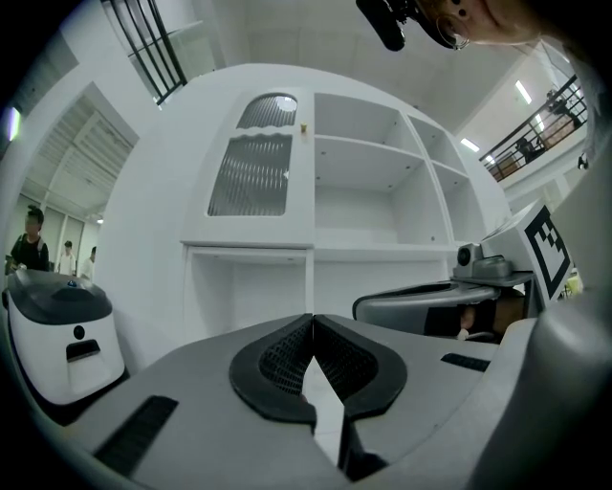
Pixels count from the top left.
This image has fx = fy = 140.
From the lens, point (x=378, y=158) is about 41 centimetres away.
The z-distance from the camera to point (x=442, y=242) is 34 centimetres.
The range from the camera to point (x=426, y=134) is 49 centimetres.
